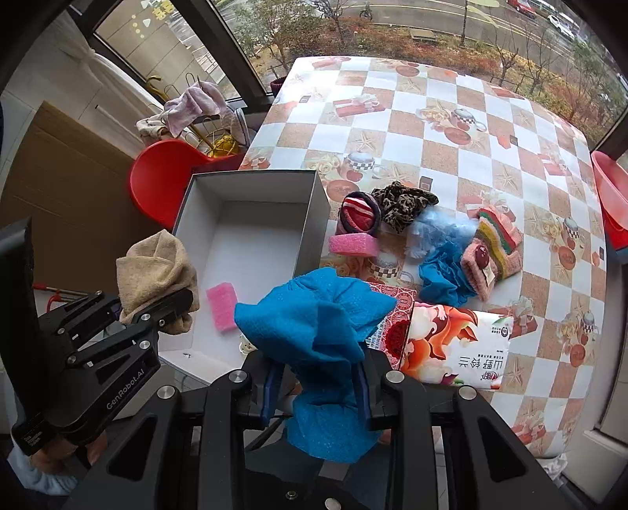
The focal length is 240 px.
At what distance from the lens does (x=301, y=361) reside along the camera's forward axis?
85 millimetres

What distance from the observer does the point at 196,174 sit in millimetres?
323

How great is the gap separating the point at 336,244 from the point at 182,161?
0.748m

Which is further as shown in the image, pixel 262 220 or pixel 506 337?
pixel 262 220

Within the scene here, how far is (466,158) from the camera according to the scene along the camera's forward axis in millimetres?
327

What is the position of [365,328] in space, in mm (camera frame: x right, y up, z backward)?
(21, -26, -102)

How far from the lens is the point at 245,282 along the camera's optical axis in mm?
374

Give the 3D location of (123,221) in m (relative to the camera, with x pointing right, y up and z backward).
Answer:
(-0.763, 0.186, -0.723)

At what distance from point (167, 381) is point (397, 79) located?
1.506 metres

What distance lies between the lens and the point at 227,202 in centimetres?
41.4

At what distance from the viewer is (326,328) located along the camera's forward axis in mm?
86

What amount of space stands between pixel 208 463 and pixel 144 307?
0.449 ft

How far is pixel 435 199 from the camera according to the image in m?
0.291

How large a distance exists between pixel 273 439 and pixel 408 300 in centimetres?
99.7

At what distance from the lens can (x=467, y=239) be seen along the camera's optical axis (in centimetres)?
26.8

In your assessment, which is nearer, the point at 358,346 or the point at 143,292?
the point at 358,346

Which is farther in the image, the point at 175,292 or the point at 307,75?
the point at 307,75

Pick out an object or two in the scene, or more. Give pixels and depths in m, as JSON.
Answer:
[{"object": "beige knit cloth", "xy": [155, 267], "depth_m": 0.150}, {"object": "open white box", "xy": [251, 220], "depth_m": 0.394}, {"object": "crumpled blue cloth", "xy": [318, 330], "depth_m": 0.086}]
